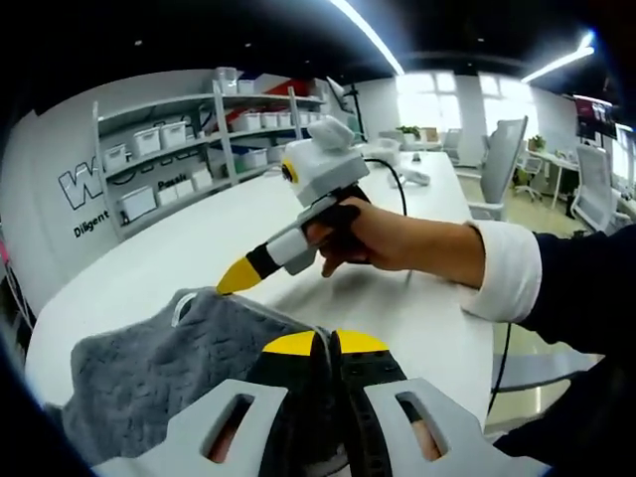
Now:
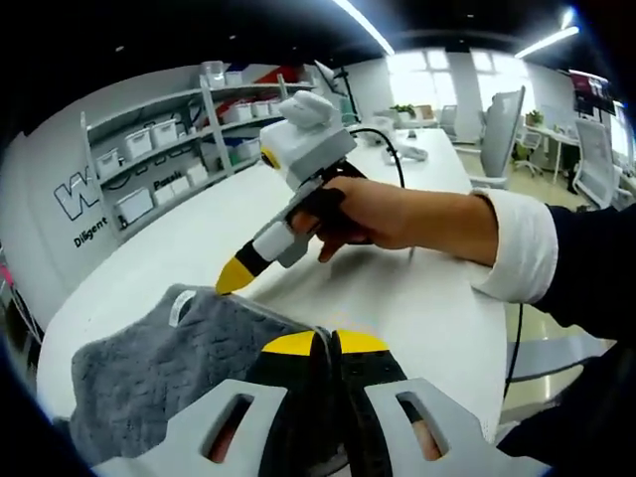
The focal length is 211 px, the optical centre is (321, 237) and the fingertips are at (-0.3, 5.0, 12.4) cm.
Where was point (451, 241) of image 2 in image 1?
[445, 266]
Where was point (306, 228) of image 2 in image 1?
[318, 239]
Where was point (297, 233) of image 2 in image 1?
[310, 242]
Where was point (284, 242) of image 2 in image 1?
[298, 249]
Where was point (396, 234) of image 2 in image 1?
[394, 256]
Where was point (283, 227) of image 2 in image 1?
[299, 234]
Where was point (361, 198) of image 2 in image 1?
[369, 219]
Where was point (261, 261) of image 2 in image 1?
[272, 264]
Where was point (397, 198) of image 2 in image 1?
[398, 224]
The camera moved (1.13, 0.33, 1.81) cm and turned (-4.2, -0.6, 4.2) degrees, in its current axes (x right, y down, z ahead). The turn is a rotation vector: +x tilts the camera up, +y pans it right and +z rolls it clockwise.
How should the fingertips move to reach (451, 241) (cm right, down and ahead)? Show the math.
Match in image 1: (445, 266)
Lens distortion: too large to triangulate
Depth by eye ≈ 16.5 cm
Right of the camera ≈ 11.8 cm
Down from the camera ≈ 0.4 cm
Offset = (right, down, depth) - fingertips = (11.8, 0.4, 16.5) - (-0.3, 5.0, 12.4) = (12.1, -4.6, 4.1) cm
Between the fingers? no
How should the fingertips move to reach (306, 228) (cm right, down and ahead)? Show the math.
Match in image 1: (318, 239)
Lens distortion: small
Without the rotation = (318, 239) rotated by (4.2, 0.6, -4.2) degrees = (320, 224)
Parallax in x = 320 - 306 = 14 px
Pixels from centre = 320 - 321 = -1 px
Depth = (focal length * move right - pixels from centre * move ahead) / parallax = (211 * 1.13 - (-1) * 1.81) / 14 = (238.43 - (-1.81)) / 14 = 240.24 / 14 = 17.2 cm
Right of the camera = (x - centre x) * depth / focal length = (306 - 321) * 17.2 / 211 = -1.2 cm
Down from the camera = (y - centre y) * depth / focal length = (228 - 237) * 17.2 / 211 = -0.7 cm
Offset = (right, down, depth) - fingertips = (-1.2, -0.7, 17.2) - (-0.3, 5.0, 12.4) = (-0.9, -5.7, 4.8) cm
Between the fingers? no
